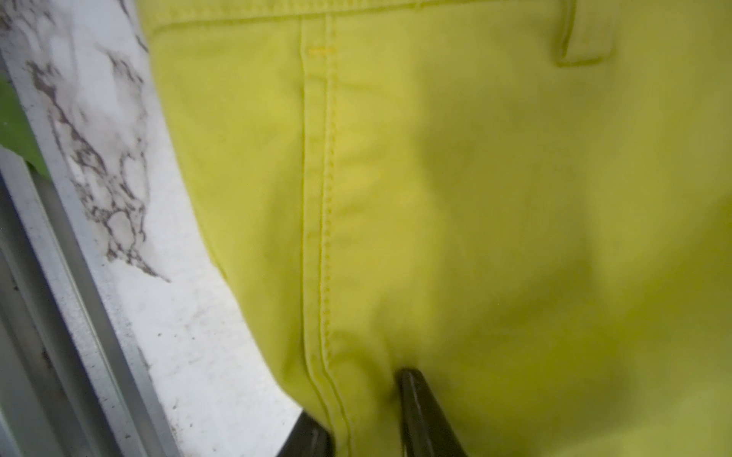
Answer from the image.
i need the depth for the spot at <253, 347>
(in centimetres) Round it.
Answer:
10 cm or so.
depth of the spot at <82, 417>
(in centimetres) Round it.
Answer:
Its depth is about 10 cm.
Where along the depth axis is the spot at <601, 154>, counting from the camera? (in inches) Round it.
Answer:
I'd estimate 3 in.
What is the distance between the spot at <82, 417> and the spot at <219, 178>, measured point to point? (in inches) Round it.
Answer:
About 4 in apart.
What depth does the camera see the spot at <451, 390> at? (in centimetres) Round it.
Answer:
9 cm or so.
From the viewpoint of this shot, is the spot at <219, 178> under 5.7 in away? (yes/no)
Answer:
yes
